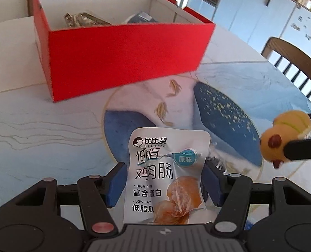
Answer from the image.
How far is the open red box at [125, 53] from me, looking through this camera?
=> 0.272 metres
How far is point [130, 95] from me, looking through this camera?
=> 0.313 metres
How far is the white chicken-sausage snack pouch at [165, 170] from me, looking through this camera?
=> 0.150 metres
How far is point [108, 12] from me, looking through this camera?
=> 0.407 metres
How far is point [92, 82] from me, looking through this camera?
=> 0.282 metres
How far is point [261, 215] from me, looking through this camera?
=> 0.221 metres
